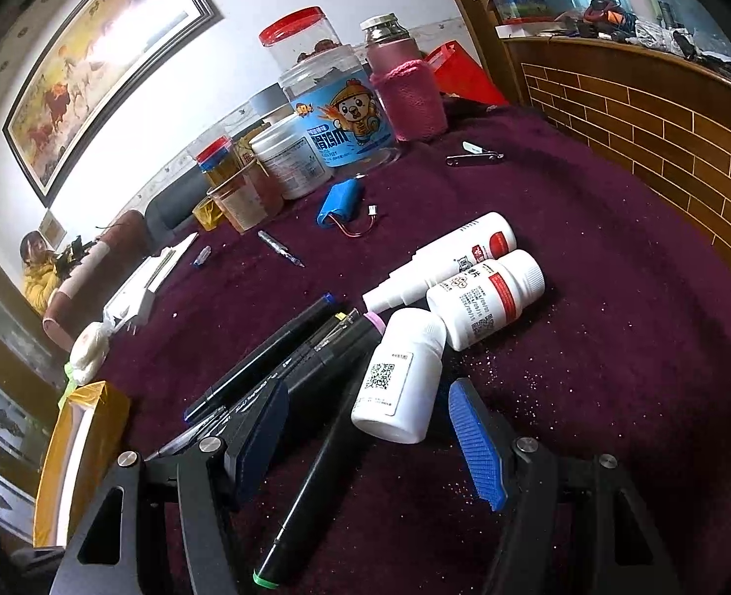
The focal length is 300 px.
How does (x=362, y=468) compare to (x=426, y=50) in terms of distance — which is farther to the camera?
(x=426, y=50)

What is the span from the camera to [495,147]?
0.258m

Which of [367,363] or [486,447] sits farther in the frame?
[367,363]

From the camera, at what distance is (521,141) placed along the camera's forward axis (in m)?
0.240

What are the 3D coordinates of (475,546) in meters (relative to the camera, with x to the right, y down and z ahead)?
(0.043, 0.096, 0.082)

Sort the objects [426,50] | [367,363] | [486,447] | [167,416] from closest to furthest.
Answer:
[486,447] → [367,363] → [167,416] → [426,50]

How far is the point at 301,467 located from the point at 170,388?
18.0cm

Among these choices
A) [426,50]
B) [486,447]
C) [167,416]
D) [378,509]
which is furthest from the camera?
[426,50]

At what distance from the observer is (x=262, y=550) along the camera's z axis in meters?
0.108

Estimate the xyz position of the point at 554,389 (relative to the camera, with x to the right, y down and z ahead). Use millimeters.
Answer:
(85, 41, 112)

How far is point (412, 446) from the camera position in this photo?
124mm

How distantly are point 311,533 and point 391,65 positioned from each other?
424 mm

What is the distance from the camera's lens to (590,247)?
14.8 centimetres

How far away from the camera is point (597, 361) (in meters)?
0.108

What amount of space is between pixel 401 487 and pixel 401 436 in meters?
0.026

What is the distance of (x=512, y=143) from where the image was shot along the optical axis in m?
0.244

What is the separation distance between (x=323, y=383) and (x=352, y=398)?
1.6 centimetres

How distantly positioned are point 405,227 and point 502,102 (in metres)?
0.953

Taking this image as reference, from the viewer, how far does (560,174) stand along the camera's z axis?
0.194m

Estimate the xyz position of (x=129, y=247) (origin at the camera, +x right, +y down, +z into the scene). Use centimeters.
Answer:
(-136.3, -30.4, 133.6)

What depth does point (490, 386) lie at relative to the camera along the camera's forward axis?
12.8cm

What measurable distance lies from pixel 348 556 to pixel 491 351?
120 millimetres

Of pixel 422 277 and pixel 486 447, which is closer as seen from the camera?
pixel 486 447
